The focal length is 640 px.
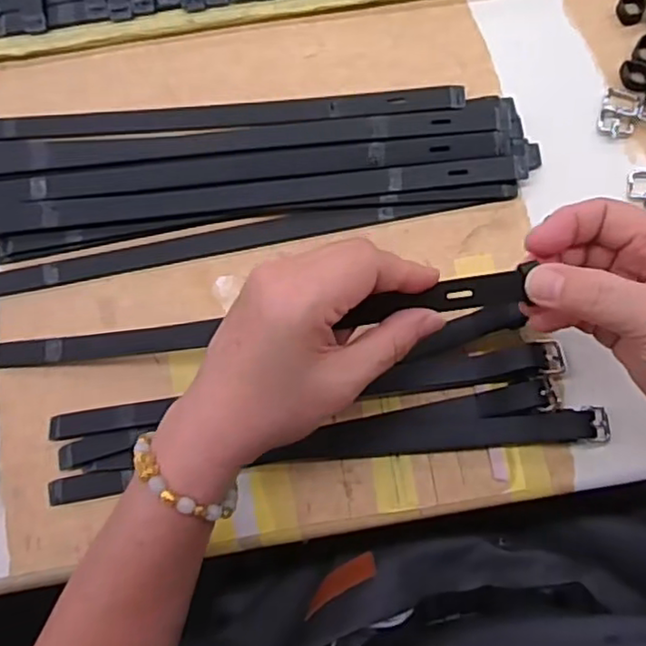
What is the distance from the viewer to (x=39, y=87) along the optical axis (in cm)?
46.1

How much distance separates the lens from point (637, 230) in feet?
0.976

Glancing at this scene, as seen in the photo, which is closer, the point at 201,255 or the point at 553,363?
the point at 553,363

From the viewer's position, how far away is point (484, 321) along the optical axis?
14.98 inches

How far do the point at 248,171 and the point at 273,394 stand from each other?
0.188m

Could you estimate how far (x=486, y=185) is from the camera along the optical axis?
0.396 metres

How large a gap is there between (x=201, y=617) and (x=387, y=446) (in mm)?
334

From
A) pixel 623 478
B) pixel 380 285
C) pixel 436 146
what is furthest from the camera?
pixel 436 146

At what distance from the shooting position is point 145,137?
0.447 metres

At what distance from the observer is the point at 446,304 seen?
31.8cm

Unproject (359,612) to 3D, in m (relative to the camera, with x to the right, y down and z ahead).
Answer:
(0.027, 0.206, 0.453)

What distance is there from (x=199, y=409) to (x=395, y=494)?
0.136 metres

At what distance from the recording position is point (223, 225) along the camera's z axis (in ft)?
1.401

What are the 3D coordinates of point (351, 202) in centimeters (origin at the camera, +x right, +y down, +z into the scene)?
(1.9, -7.6, 41.2)

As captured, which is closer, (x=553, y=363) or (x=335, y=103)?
(x=553, y=363)

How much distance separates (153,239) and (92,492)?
6.44 inches

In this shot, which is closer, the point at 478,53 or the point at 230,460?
the point at 230,460

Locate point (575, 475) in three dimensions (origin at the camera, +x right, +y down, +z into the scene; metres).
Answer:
(0.149, 0.090, 0.365)

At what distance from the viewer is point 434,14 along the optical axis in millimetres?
426

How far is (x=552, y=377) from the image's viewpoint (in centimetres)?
37.0

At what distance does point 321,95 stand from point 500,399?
0.230m

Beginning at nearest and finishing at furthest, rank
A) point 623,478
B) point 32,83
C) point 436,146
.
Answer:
point 623,478
point 436,146
point 32,83

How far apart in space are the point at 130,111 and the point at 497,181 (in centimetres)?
25.2
